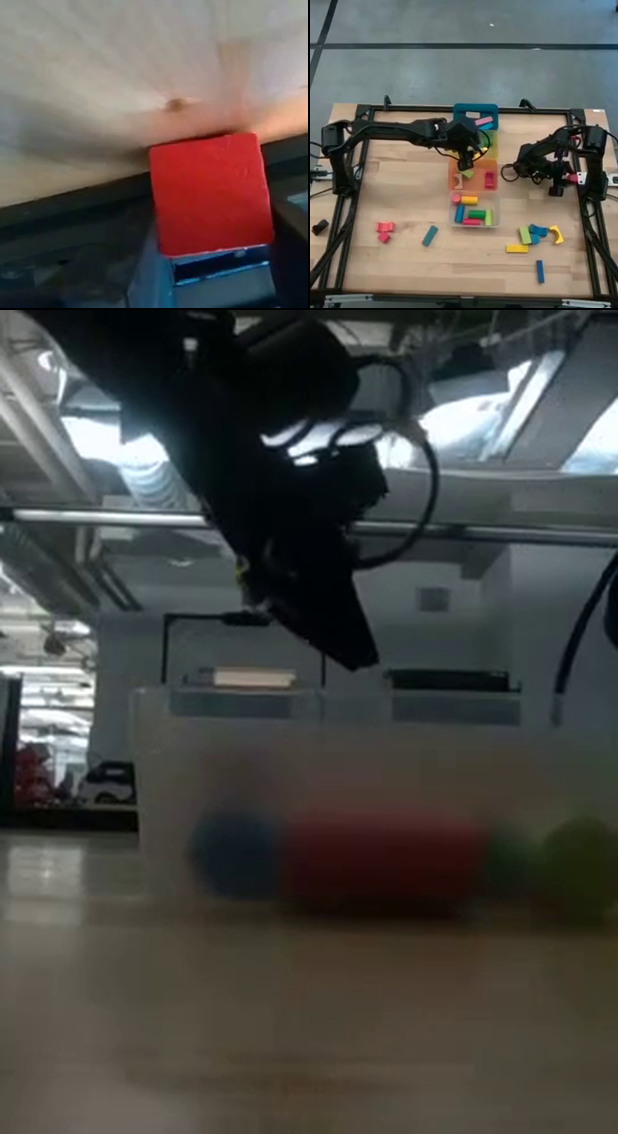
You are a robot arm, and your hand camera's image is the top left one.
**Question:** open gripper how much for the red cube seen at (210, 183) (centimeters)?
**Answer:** 2.9 centimeters.

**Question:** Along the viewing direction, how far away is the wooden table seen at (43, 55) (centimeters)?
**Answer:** 4.8 centimeters.

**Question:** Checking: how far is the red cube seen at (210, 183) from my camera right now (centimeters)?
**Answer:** 9.5 centimeters.

